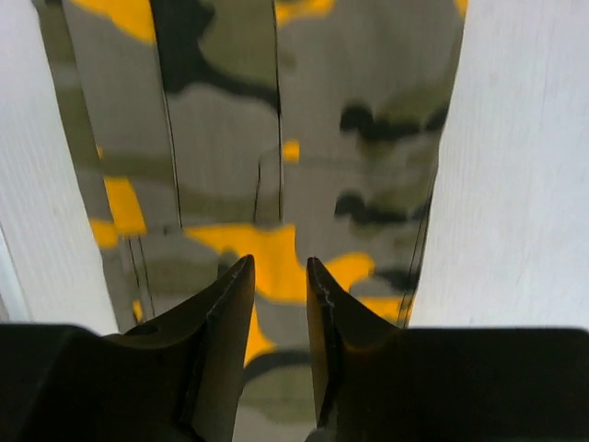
Q: Looking at this photo, what's the depth of the surface at x=329, y=192 (millimetres)?
A: The photo places the surface at x=329, y=192 at a depth of 246 millimetres.
Q: Could you estimate how far the surface at x=223, y=61 is from the camera (millimetres)?
A: By my estimate, the surface at x=223, y=61 is 211 millimetres from the camera.
Q: quick q: the surface at x=40, y=251 farther from cam than the surface at x=215, y=384? (Y/N)
A: Y
Q: Please report the distance between the lens and the surface at x=364, y=117. (Unit: millimetres)
A: The surface at x=364, y=117 sits 229 millimetres from the camera.
Q: What is the depth value of the surface at x=305, y=243 (millimetres)?
A: The distance from the camera to the surface at x=305, y=243 is 254 millimetres.
Q: Distance of the surface at x=281, y=301 from the lens (millimetres)?
A: The estimated depth of the surface at x=281, y=301 from the camera is 265 millimetres.
Q: Calculate the distance from the surface at x=281, y=301 to the surface at x=329, y=192. (Unit: millimetres)
A: Measured in 3D, the distance from the surface at x=281, y=301 to the surface at x=329, y=192 is 87 millimetres.
